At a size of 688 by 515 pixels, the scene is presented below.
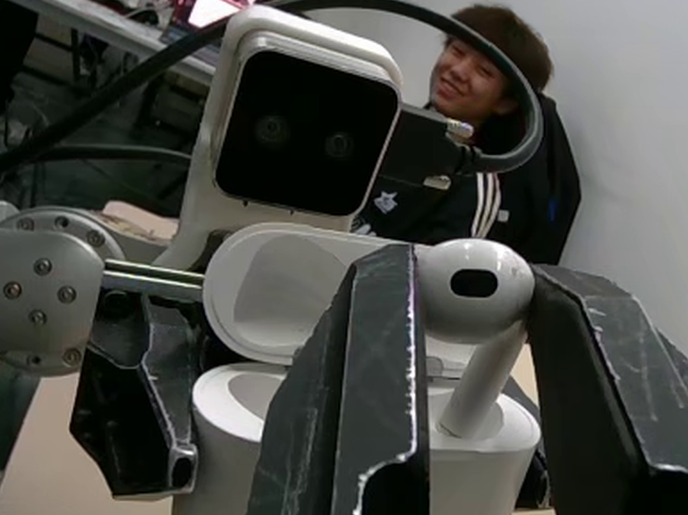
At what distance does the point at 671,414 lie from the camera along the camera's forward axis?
0.061 metres

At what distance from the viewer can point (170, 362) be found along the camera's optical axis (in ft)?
0.488

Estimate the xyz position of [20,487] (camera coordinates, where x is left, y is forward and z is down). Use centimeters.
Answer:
(14.3, 33.4, 10.3)

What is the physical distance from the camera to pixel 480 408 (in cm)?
11.4

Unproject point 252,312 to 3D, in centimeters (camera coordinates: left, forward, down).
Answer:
(1.9, 15.6, 1.2)

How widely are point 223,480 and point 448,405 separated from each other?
0.040 metres

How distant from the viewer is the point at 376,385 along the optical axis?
0.065m

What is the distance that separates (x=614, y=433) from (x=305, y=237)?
11.7cm

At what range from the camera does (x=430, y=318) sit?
96mm

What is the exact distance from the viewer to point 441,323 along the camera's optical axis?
0.096 meters

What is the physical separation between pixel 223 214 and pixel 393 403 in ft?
0.426

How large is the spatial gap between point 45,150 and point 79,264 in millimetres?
39

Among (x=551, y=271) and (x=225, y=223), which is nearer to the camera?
(x=551, y=271)

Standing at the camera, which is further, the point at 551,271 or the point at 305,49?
the point at 305,49

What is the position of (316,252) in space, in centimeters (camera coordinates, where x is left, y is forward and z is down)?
(0.6, 17.1, -0.1)

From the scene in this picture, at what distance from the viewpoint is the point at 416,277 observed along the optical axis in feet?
0.287

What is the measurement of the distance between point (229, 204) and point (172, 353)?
47mm

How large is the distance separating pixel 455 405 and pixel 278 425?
56mm

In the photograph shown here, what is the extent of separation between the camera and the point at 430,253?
98mm

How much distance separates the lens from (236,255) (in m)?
0.165
